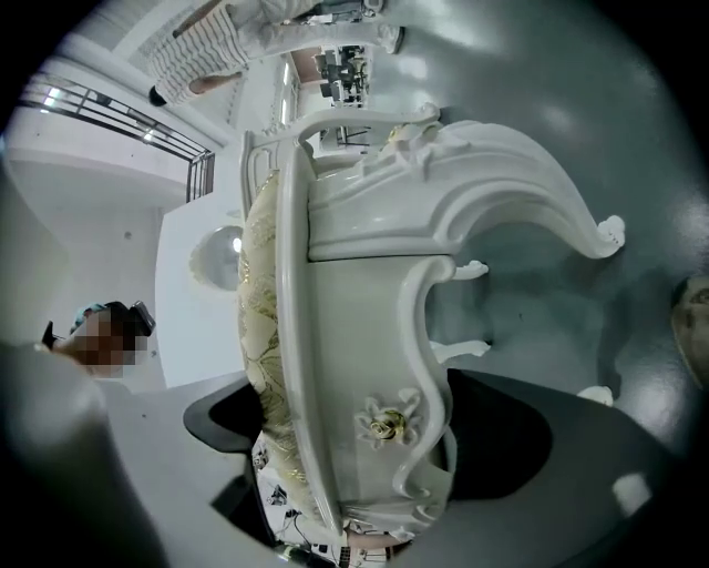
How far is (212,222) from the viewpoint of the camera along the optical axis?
3.043 ft

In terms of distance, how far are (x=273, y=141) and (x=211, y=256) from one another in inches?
38.47

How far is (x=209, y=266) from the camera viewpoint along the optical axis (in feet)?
3.329

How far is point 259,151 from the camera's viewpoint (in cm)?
47.0

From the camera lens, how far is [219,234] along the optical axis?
3.155 ft

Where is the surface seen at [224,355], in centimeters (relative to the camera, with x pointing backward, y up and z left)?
(-116.0, -57.3, 111.4)

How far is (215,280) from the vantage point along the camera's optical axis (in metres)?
1.021

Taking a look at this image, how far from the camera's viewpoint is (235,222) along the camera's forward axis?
93.5 centimetres

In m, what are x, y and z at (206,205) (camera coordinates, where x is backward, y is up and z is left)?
(-0.901, 0.594, 1.070)

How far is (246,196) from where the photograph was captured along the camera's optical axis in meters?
0.516

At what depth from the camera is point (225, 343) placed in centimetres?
113.1

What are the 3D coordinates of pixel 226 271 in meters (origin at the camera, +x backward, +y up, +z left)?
(-1.024, 0.121, 0.918)

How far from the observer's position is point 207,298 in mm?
1050
